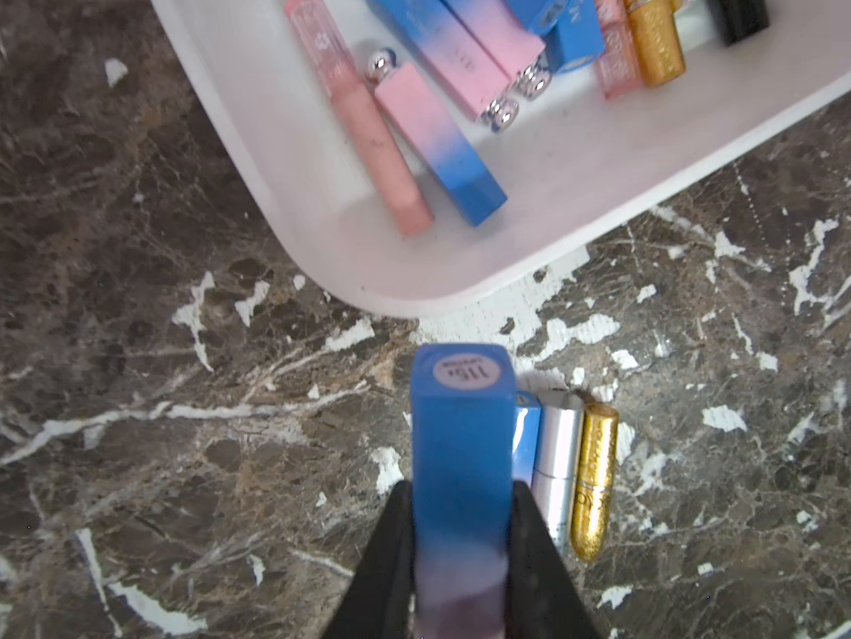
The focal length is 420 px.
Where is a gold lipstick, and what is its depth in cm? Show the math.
Pixel: (600, 428)
Endpoints: (585, 560), (603, 404)
Size in pixels = sqrt((603 - 585)^2 + (560 - 404)^2) = 157 px
Physical size: about 7.5 cm
Distance = focal length * physical size / size in pixels = 420 * 7.5 / 157 = 20.1 cm
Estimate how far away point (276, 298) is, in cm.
19.8
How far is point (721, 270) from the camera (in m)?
0.220
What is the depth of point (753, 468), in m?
0.234
